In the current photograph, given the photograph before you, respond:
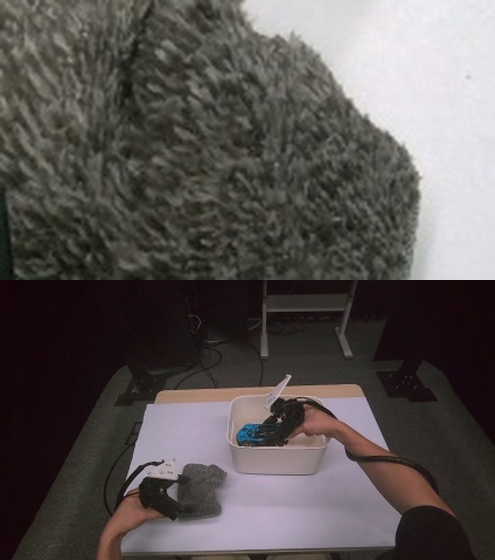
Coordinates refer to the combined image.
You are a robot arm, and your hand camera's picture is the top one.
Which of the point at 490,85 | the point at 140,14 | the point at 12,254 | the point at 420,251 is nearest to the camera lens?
the point at 12,254

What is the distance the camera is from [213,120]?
4.15 inches

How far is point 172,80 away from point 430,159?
0.12m

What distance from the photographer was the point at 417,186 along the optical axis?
158 mm

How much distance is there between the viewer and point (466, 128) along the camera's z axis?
0.20m

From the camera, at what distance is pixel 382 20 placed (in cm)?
22.0

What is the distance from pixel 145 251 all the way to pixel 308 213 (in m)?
0.03

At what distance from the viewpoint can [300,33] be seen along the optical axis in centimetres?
21.2

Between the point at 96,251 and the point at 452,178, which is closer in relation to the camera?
the point at 96,251

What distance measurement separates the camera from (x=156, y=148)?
108 mm

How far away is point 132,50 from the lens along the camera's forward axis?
118 millimetres

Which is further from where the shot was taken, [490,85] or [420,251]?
[490,85]

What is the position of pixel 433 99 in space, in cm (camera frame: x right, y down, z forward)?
(6.3, -1.4, 20.6)

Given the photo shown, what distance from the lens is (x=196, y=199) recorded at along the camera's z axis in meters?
0.10

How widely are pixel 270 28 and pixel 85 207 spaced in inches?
4.94

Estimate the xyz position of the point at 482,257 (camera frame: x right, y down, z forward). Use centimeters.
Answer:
(7.0, 3.5, 18.0)
